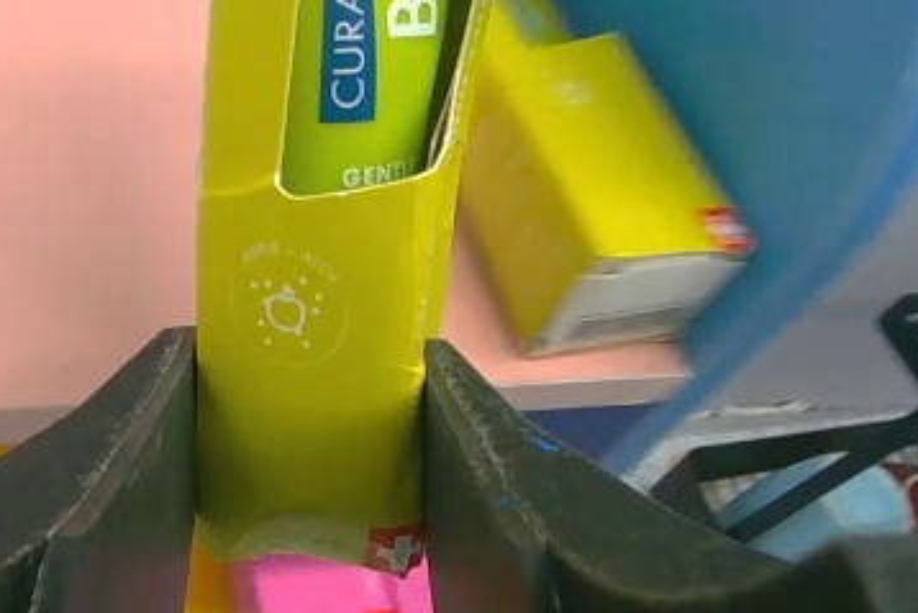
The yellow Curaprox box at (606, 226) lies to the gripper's right.
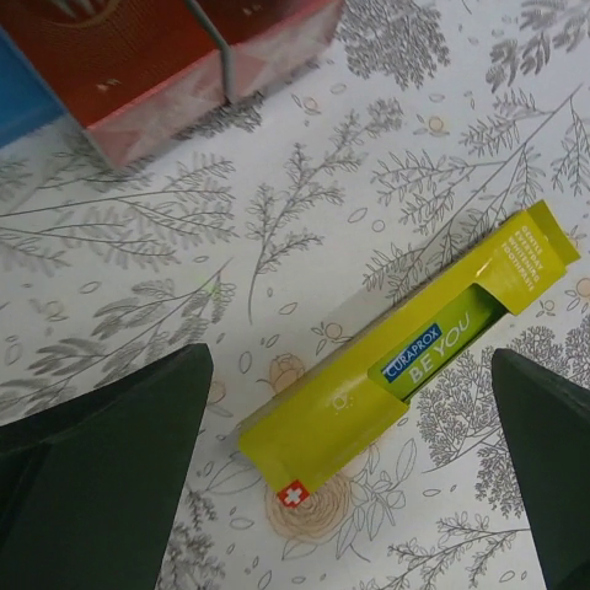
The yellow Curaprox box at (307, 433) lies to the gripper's left.
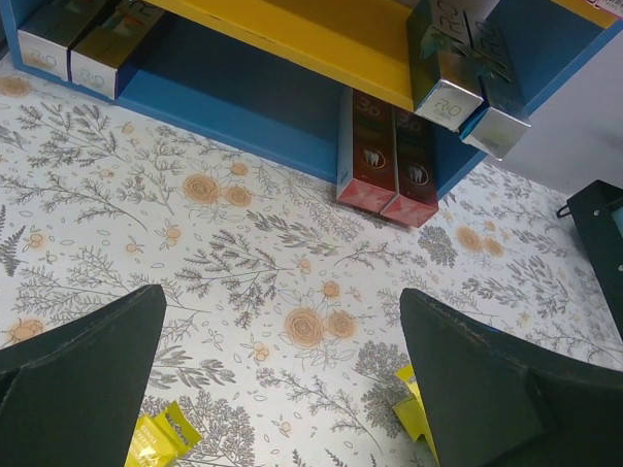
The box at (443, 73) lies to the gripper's right.
